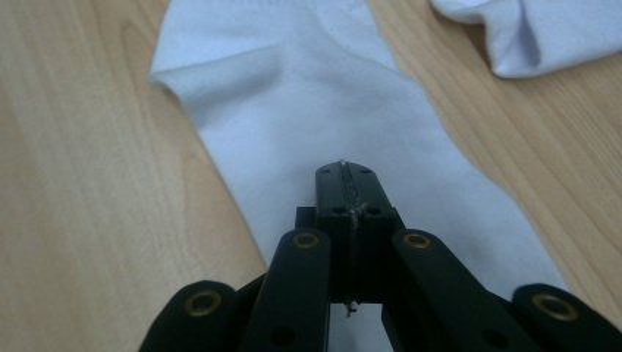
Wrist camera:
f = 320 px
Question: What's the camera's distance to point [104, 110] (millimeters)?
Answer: 113

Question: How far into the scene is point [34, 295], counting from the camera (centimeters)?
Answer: 9.8

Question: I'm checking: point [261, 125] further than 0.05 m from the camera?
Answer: Yes

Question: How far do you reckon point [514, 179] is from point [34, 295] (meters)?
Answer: 0.169

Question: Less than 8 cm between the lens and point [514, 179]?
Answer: No

